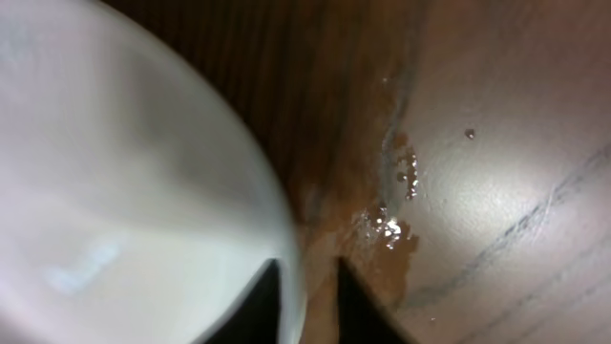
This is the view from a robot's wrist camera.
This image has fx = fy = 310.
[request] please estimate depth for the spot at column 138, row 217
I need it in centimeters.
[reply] 12.6cm
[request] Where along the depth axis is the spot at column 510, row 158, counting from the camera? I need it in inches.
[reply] 4.0in
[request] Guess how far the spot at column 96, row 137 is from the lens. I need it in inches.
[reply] 4.6in
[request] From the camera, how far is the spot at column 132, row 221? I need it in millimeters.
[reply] 127mm
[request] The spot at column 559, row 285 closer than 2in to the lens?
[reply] No
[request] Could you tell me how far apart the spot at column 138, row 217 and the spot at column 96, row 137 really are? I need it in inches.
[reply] 1.4in
